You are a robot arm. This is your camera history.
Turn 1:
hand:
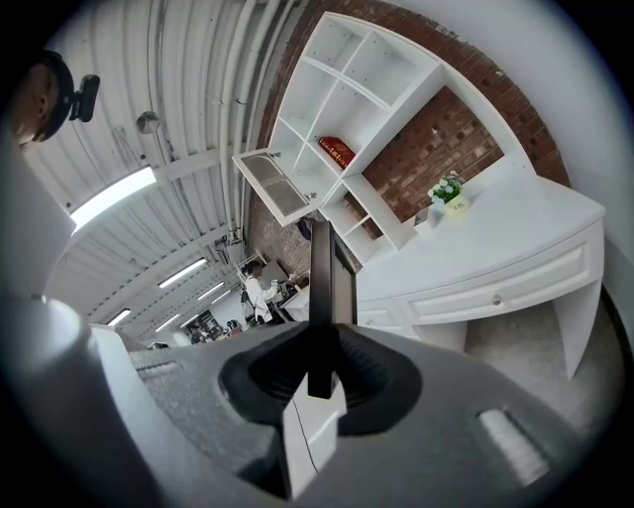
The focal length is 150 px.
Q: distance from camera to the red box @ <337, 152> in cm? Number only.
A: 79.2
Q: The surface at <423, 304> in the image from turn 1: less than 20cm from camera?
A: no
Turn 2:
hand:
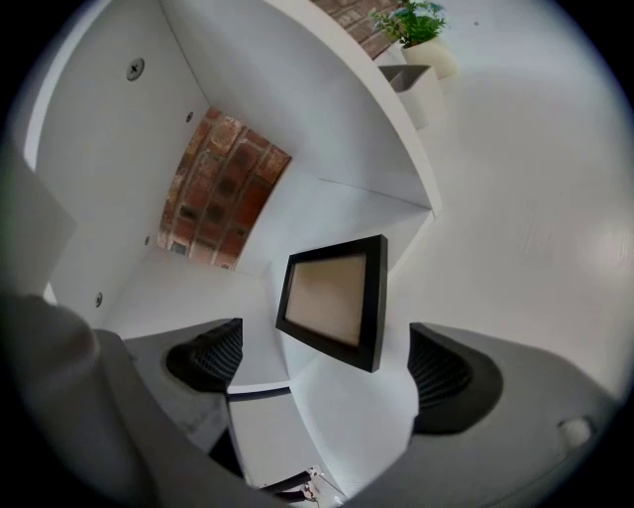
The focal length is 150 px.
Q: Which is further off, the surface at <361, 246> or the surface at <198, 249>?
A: surface at <198, 249>
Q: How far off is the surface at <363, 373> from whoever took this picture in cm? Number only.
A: 12.0
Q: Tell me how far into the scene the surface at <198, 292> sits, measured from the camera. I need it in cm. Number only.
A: 19.6
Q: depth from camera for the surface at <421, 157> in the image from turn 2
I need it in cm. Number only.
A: 7.6
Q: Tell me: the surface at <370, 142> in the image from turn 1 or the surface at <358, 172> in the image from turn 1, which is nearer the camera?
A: surface at <370, 142> in the image from turn 1
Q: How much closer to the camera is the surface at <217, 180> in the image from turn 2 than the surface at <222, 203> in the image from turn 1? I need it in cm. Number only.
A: 230.4
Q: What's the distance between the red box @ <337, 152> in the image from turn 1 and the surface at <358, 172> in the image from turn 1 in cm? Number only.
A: 17.7
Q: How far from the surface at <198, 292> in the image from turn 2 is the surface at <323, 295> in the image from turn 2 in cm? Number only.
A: 20.1
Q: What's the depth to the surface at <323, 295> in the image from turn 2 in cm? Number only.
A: 16.0
